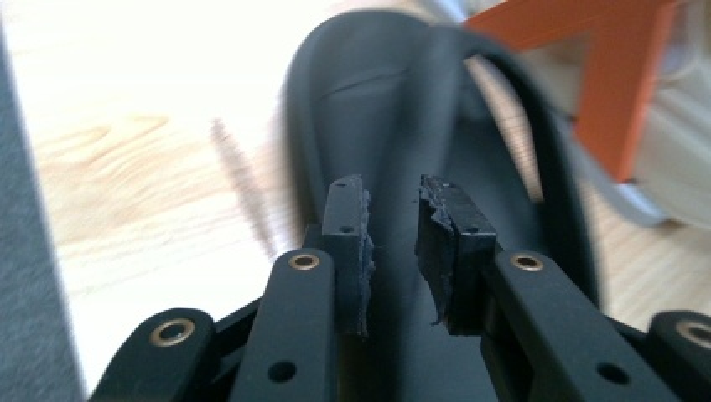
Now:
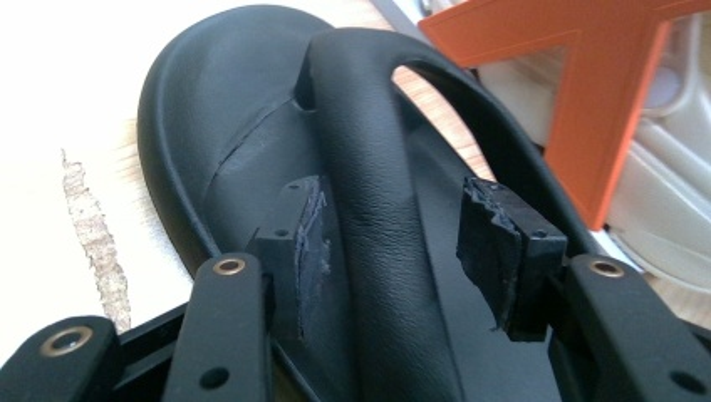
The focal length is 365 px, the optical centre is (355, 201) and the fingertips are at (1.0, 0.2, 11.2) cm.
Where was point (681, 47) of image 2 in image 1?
[684, 25]
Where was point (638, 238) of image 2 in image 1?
[661, 187]
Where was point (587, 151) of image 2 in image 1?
[611, 115]
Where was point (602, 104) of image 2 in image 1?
[622, 74]
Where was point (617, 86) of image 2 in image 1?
[633, 57]
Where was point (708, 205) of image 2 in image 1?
out of view
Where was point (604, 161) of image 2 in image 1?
[625, 124]
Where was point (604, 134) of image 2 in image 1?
[625, 99]
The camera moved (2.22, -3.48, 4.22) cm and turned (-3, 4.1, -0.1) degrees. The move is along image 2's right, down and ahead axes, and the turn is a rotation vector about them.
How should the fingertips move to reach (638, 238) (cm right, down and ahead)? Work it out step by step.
In image 1: (661, 187)
Lens distortion: small
With the camera's turn undone = (661, 187) rotated by (3, -4.1, 0.1) degrees = (620, 170)
Disparity in y = 170 - 238 = -68 px
Pixels from centre = 170 - 201 = -31 px
Depth = (focal length · move down - pixels from centre · move ahead) / disparity = (365 · (-3.48) - (-31) · 4.22) / (-68) = (-1270.2 - (-130.82)) / (-68) = -1139.38 / (-68) = 16.8 cm
Right of the camera = (x - centre x) · depth / focal length = (638 - 355) · 16.8 / 365 = 13.0 cm
Down from the camera = (y - centre y) · depth / focal length = (238 - 201) · 16.8 / 365 = 1.7 cm
From the fingertips = (right, down, depth) - fingertips = (13.0, 1.7, 16.8) - (1.0, 0.2, 11.2) = (12.0, 1.5, 5.6) cm
Between the fingers? no
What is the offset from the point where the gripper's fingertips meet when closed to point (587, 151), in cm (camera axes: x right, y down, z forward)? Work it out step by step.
In image 1: (611, 115)
Lens distortion: small
With the camera's turn undone = (611, 115) rotated by (3, -4.1, 0.1) degrees = (577, 99)
Disparity in y = 99 - 151 = -52 px
Pixels from centre = 99 - 201 = -102 px
Depth = (focal length · move down - pixels from centre · move ahead) / disparity = (365 · (-3.48) - (-102) · 4.22) / (-52) = (-1270.2 - (-430.44)) / (-52) = -839.76 / (-52) = 16.1 cm
Right of the camera = (x - centre x) · depth / focal length = (587 - 355) · 16.1 / 365 = 10.2 cm
Down from the camera = (y - centre y) · depth / focal length = (151 - 201) · 16.1 / 365 = -2.2 cm
From the fingertips = (right, down, depth) - fingertips = (10.2, -2.2, 16.1) - (1.0, 0.2, 11.2) = (9.2, -2.4, 4.9) cm
Between the fingers? no
